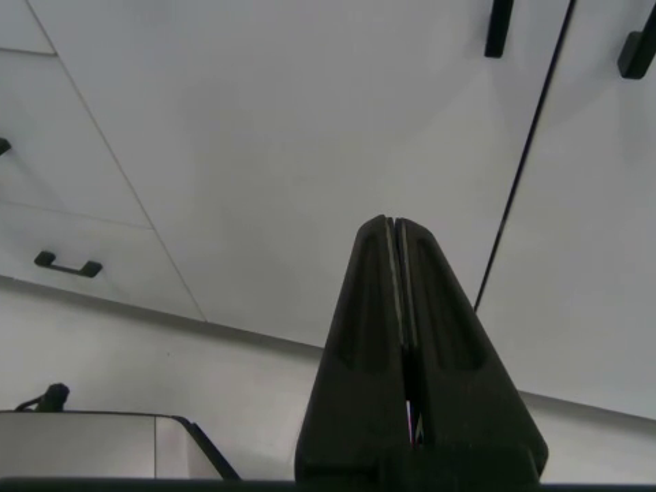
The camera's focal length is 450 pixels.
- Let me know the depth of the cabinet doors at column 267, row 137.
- 39.9 centimetres.
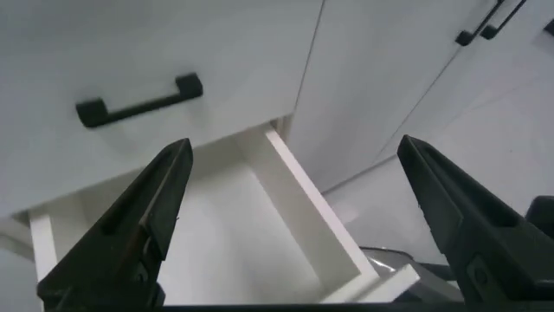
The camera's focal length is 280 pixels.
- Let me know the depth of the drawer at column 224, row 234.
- 47.1 centimetres.
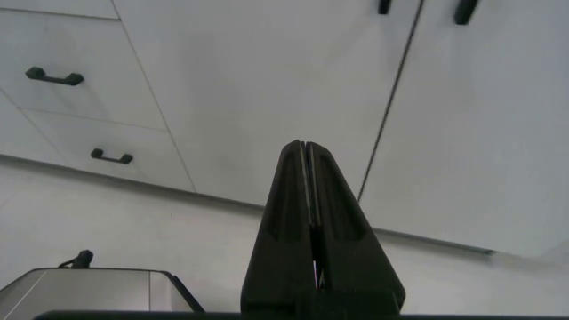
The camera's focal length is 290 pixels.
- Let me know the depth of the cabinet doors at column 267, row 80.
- 43.6 centimetres.
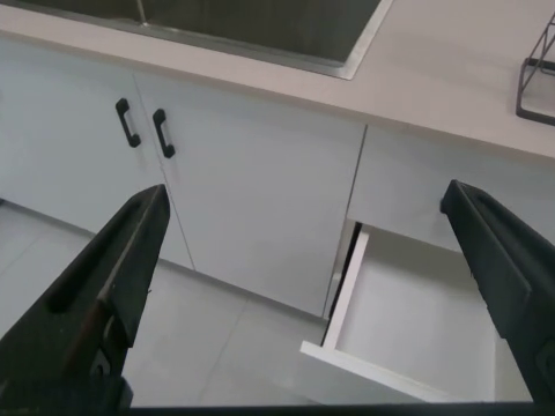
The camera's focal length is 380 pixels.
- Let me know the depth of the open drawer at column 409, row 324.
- 75.0 centimetres.
